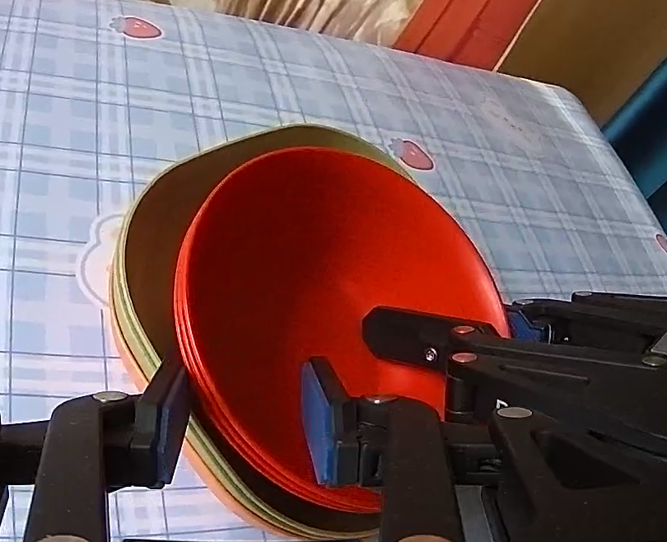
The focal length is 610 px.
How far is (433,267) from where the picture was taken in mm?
211

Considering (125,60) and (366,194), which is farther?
(125,60)

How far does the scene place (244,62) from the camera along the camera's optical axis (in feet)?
1.116

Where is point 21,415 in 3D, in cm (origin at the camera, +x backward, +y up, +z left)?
(-18.0, -4.9, 9.9)

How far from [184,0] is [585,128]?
1.176ft

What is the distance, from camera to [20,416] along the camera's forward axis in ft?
0.589

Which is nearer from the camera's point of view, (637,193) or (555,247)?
(555,247)

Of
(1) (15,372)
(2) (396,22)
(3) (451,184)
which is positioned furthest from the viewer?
(2) (396,22)

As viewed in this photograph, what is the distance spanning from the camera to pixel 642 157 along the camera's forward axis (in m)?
0.635

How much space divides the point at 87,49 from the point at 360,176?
0.590ft

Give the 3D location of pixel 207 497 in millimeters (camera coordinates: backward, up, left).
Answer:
(-194, -76, 39)

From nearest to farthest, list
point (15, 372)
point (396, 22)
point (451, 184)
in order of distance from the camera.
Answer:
point (15, 372)
point (451, 184)
point (396, 22)

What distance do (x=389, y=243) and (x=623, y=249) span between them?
292mm

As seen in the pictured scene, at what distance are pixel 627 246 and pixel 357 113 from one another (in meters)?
0.234

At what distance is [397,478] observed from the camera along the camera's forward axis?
79 mm

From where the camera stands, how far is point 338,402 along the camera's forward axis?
4.39 inches

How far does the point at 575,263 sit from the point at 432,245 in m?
0.211

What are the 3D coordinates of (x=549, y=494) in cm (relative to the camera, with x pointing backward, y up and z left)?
(-7.3, -2.9, -2.9)

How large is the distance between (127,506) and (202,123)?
0.612 ft

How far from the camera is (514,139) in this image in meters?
0.432

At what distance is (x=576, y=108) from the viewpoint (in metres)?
0.534

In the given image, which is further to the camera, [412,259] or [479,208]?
[479,208]

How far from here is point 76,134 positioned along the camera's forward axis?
9.88 inches
